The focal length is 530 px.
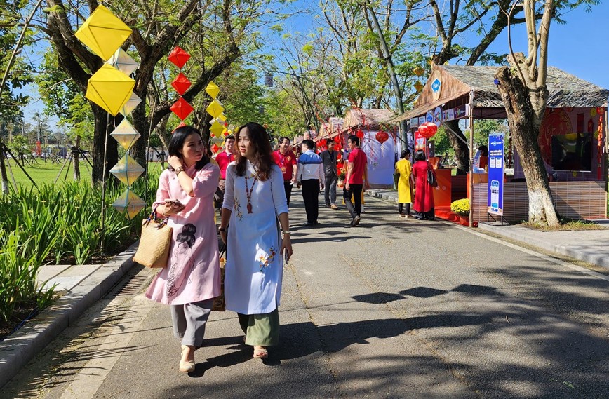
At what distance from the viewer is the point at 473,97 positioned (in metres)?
10.6

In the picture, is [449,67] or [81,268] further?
[449,67]

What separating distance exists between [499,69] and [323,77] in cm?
2112

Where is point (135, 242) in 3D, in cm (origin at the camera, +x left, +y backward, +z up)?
(272, -858, -69)

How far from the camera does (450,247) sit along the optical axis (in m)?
8.46

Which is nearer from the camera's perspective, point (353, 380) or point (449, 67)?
point (353, 380)

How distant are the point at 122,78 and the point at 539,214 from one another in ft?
25.8

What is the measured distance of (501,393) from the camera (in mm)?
3236

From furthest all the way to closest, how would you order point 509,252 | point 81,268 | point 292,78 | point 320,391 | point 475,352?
point 292,78 → point 509,252 → point 81,268 → point 475,352 → point 320,391

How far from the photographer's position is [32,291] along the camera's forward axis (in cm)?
487

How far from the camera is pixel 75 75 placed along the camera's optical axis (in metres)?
12.1

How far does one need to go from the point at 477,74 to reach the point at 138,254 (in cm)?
1056

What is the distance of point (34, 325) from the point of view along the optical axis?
4.30 m

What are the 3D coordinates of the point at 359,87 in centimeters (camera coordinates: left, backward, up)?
(-242, -2336, 493)

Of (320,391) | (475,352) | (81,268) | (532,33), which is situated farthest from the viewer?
(532,33)

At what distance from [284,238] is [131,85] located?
423 cm

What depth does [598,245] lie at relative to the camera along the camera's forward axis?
8.00m

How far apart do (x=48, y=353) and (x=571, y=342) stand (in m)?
4.05

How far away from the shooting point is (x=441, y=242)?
29.6ft

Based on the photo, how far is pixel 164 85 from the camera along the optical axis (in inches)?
982

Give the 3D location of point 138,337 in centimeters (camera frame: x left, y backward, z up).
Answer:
(138, -443, -115)

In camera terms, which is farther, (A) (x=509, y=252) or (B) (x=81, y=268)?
(A) (x=509, y=252)

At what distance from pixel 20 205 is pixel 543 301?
275 inches
